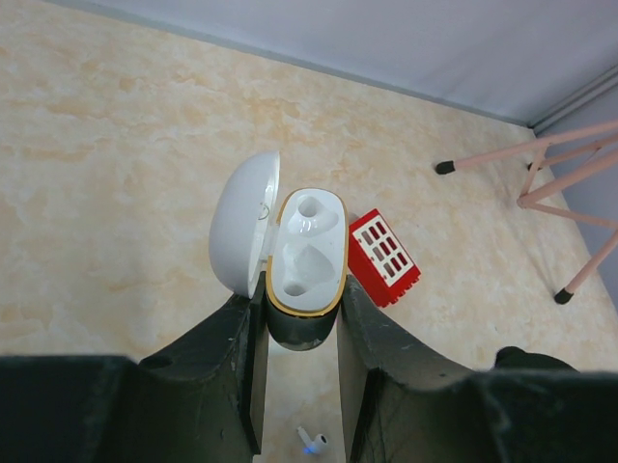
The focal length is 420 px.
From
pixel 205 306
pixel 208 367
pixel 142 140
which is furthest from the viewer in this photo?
pixel 142 140

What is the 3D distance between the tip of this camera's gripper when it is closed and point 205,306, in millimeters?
255

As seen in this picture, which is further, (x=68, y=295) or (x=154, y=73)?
(x=154, y=73)

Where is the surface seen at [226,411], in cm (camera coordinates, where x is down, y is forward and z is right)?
(2.8, 6.4, -1.3)

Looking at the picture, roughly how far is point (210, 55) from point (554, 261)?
2.173ft

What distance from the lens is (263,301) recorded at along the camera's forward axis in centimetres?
12.2

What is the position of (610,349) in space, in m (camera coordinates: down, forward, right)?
(0.204, 0.721, 0.519)

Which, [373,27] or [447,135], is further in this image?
[447,135]

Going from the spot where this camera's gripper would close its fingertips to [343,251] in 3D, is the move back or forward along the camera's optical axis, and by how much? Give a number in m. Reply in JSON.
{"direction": "back", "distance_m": 0.023}

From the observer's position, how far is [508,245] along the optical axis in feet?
2.247

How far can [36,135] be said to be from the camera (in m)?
0.364

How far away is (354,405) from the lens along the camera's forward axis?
0.086 metres

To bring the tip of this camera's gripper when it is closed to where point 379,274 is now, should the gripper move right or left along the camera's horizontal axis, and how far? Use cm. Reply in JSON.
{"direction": "right", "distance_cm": 8.0}

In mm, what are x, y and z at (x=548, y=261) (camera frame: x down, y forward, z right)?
(53, 732, 419)

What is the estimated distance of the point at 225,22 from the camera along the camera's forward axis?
21.11 inches

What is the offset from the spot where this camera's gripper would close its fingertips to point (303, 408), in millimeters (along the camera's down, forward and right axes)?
(147, 242, -2)

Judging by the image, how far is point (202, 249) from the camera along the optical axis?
1.324 feet

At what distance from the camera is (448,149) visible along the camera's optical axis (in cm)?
71.2

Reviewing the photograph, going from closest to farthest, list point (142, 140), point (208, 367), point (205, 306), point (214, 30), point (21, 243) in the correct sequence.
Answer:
point (208, 367)
point (21, 243)
point (205, 306)
point (142, 140)
point (214, 30)

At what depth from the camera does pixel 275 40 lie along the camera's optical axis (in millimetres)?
587

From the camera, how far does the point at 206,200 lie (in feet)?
1.400

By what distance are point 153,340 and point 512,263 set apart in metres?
0.560

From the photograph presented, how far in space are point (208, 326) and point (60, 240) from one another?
0.304 m

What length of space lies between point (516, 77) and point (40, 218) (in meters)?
0.821

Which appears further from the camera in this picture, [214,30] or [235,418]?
[214,30]

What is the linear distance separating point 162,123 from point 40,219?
15.8 cm

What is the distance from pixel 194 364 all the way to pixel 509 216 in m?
0.749
